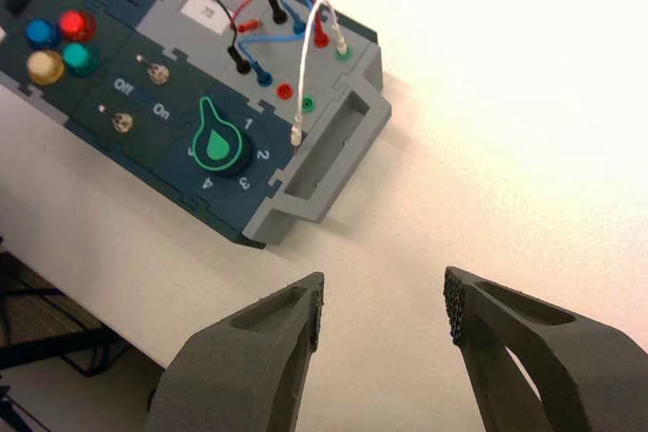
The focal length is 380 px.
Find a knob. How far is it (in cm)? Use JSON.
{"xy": [220, 148], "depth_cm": 30.6}
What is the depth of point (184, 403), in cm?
6.8
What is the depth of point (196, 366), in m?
0.072
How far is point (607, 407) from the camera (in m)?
0.070
